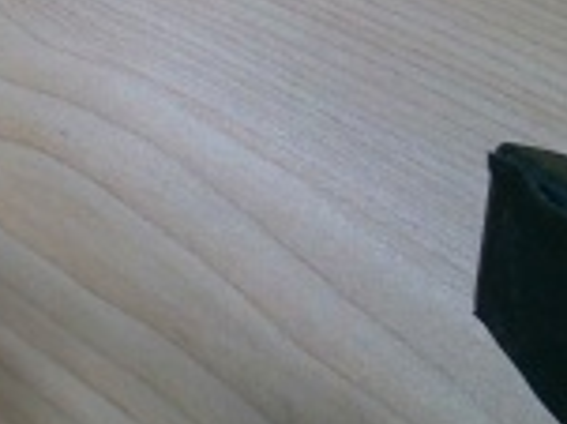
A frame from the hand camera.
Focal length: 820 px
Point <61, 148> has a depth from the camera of 0.175 m.
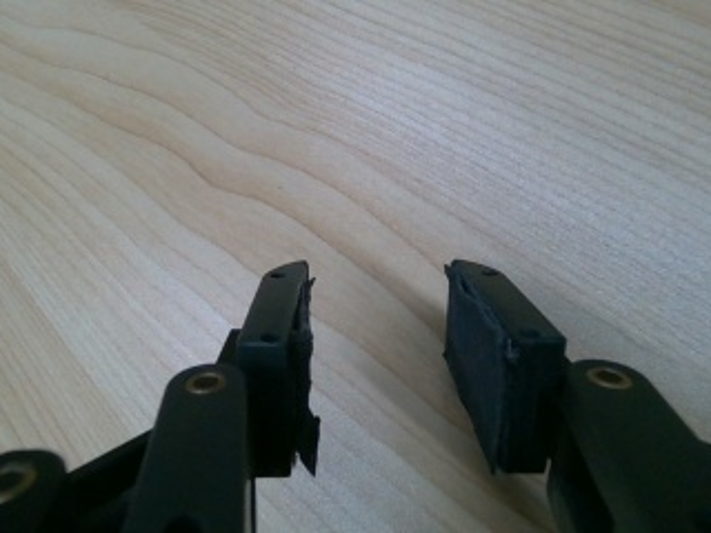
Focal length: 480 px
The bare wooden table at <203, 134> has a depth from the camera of 0.157 m.
